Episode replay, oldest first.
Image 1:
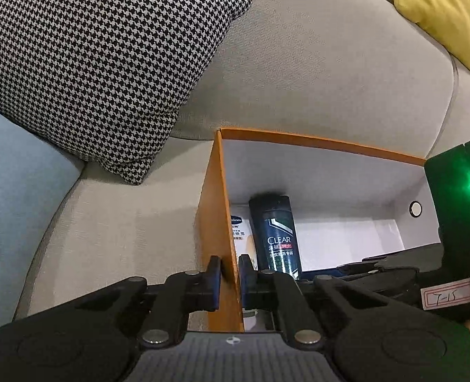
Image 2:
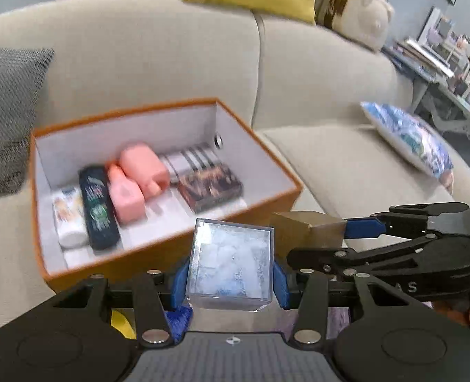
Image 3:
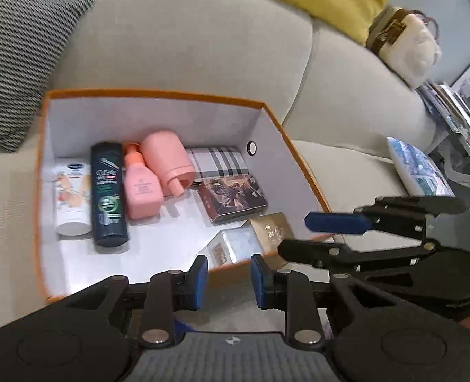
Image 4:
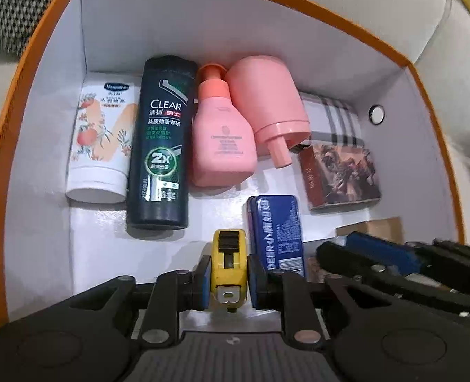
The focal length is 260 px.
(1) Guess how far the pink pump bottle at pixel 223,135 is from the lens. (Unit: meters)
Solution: 0.17
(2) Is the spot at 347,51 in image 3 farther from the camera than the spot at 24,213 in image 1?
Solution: Yes.
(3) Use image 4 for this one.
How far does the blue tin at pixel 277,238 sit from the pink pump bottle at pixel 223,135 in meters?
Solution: 0.09
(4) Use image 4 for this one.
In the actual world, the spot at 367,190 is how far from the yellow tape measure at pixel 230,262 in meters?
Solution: 0.18
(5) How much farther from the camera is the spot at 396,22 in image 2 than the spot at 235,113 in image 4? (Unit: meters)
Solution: 0.66
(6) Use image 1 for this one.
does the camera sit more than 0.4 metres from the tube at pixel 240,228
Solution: No.
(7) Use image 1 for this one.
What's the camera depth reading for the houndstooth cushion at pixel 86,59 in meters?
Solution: 0.19
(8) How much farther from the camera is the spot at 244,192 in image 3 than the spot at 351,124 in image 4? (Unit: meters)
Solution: 0.11
